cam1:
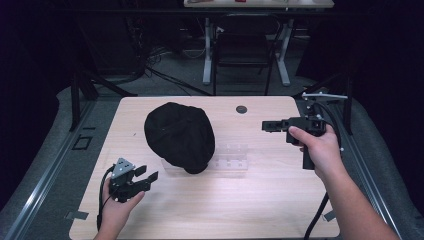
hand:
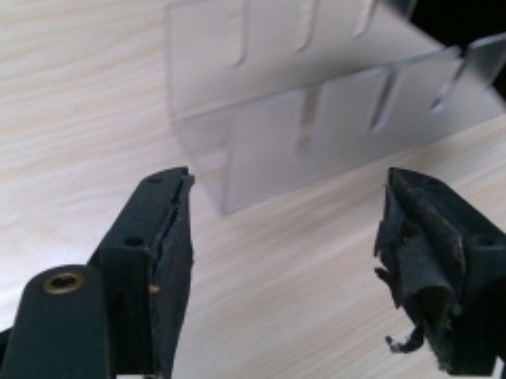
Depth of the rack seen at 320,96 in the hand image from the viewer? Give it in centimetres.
It's about 17.3 cm away.
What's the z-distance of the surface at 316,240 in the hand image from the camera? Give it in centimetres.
The depth is 21.4 cm.
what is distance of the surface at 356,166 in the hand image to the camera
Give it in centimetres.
Close to 24.1 cm.
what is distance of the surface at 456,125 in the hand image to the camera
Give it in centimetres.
It's 26.2 cm away.
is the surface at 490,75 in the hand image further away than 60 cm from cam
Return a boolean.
false
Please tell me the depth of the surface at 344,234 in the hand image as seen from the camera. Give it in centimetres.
Maybe 21.8 cm.
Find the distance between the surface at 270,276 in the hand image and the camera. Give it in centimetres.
The surface at 270,276 in the hand image sits about 20.0 cm away.
